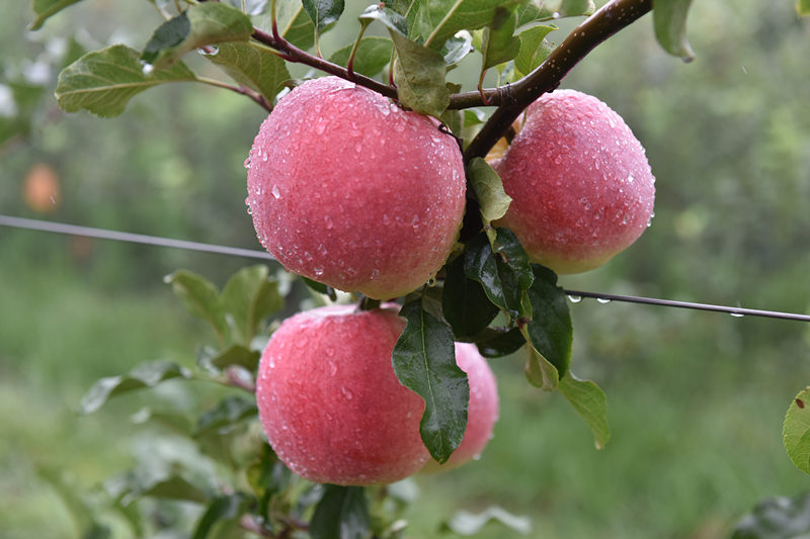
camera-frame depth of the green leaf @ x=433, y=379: 457 millimeters
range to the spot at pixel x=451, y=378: 458 millimeters
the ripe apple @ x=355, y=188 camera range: 427 millimeters
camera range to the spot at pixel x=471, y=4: 425 millimeters
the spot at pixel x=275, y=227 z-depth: 441 millimeters
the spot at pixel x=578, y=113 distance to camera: 479 millimeters
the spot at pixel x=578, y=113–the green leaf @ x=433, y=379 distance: 124 millimeters
